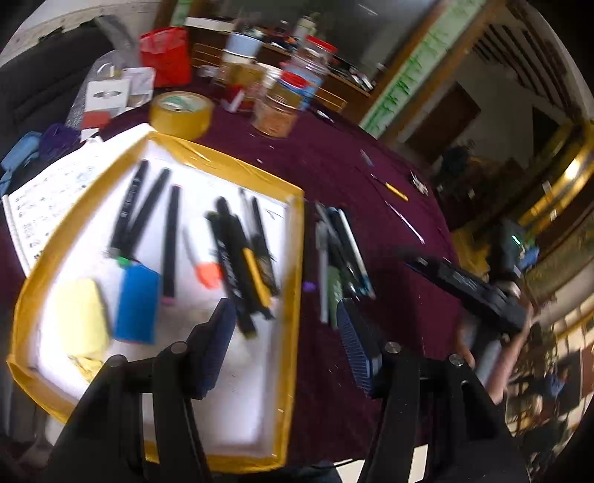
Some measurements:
Pick the farther one: the surface at column 289, row 99 or the tray at column 297, row 260.
Answer: The surface at column 289, row 99.
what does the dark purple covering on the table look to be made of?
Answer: fabric
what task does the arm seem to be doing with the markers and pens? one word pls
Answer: sorting
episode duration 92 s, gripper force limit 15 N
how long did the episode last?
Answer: The episode lasted 92 s.
From this vantage point, how far off is the surface at column 390, row 64 (inches)? A rough figure will do.
Answer: 36 inches.
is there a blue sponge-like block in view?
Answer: Yes, there's a blue one at the left.
Please verify whether the lens is less than 6 inches from the surface at column 232, row 182. Yes or no?
Answer: No.
